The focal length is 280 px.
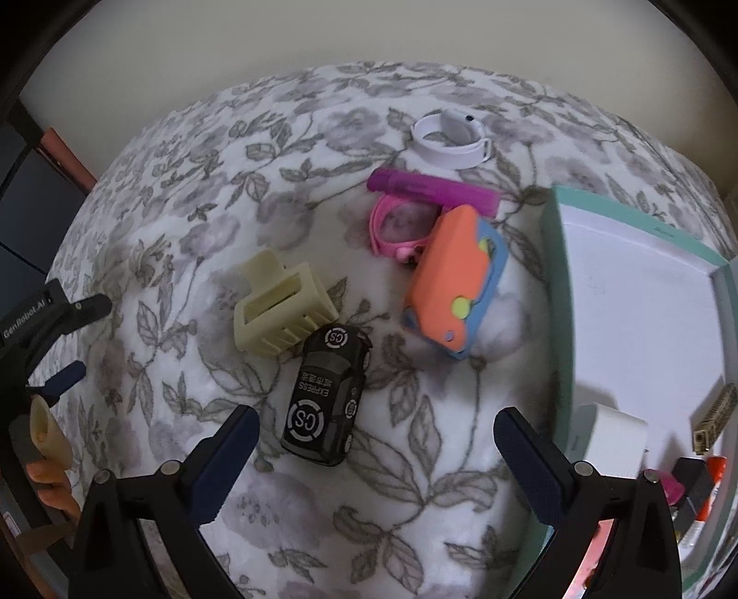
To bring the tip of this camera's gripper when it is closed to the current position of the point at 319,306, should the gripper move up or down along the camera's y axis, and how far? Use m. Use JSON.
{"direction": "up", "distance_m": 0.045}

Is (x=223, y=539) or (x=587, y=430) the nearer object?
(x=587, y=430)

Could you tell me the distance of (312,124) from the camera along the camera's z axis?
0.228 meters

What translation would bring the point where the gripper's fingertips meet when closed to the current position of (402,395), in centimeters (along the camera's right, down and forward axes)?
(1.3, -0.1, 1.2)

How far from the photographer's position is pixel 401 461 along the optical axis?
0.130 metres

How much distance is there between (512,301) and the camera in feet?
0.480

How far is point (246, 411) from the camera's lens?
9.4 centimetres

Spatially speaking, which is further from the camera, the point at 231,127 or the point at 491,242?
the point at 231,127

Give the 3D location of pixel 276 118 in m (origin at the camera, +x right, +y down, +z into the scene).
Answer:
(-0.112, -0.237, 0.248)

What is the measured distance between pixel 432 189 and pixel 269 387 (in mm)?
147

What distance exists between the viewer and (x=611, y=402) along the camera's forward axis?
115mm

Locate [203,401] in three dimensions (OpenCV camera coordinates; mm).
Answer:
(-111, 50, 156)

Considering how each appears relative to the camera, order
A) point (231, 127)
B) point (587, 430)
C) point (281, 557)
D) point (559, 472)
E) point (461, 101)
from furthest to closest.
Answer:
1. point (231, 127)
2. point (461, 101)
3. point (281, 557)
4. point (587, 430)
5. point (559, 472)

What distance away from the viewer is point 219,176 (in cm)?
22.7

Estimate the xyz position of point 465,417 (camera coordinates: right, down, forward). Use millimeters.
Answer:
(46, 47, 132)

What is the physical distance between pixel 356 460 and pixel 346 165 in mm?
206

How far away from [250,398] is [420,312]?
10.9 centimetres

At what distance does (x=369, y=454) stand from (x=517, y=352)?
0.094 meters

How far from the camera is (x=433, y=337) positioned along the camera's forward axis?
0.402ft

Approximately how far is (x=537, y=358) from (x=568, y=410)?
0.041 meters

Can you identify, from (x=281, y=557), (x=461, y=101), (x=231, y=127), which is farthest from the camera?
(x=231, y=127)

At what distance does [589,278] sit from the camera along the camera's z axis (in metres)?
0.140

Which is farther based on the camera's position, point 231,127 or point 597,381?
point 231,127

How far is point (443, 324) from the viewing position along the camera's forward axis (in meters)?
0.124

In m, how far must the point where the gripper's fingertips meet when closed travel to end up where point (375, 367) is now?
0.023

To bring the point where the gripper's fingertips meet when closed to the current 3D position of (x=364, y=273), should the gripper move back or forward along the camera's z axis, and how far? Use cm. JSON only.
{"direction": "forward", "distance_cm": 3.6}

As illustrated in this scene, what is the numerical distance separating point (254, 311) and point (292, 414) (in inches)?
2.38
